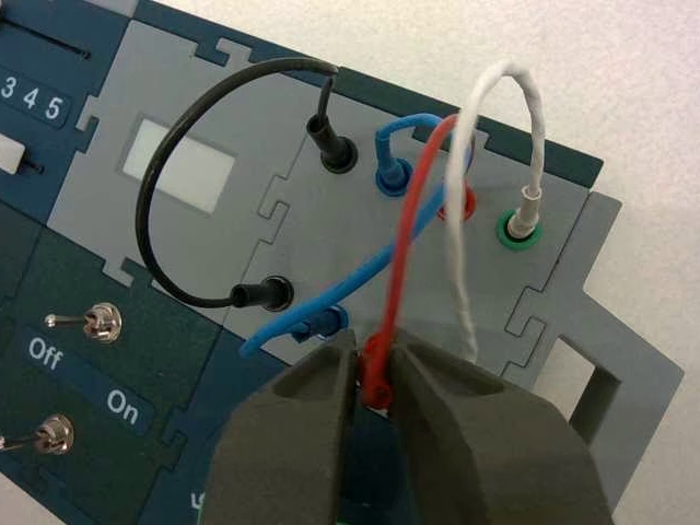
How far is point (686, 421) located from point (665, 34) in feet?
0.610

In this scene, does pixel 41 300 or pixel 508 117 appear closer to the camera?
pixel 41 300

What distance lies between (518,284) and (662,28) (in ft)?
0.564

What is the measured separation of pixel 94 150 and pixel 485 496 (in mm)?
204

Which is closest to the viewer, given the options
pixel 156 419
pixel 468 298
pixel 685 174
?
pixel 468 298

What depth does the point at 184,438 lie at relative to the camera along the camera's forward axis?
0.595ft

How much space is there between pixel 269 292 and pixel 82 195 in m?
0.105

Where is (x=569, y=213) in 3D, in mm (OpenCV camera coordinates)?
(72, -16, 152)

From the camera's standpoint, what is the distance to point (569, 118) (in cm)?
23.6

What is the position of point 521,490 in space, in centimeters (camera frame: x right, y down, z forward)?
(2.6, 3.5, 7.1)

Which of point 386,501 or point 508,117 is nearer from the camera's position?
point 386,501

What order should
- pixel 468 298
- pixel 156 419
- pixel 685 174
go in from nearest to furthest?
pixel 468 298, pixel 156 419, pixel 685 174

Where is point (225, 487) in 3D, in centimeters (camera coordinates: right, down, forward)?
(-1.8, 3.4, 6.9)

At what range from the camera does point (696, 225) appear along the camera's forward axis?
22.0cm

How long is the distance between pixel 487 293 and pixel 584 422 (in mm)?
55

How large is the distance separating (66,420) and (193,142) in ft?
0.426

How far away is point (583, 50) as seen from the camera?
0.773ft

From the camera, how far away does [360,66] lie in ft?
0.870

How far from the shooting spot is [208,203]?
18.5 centimetres

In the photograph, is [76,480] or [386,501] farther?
[76,480]

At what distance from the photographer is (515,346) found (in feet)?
0.505

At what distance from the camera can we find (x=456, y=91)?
0.823ft

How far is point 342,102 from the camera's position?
173mm
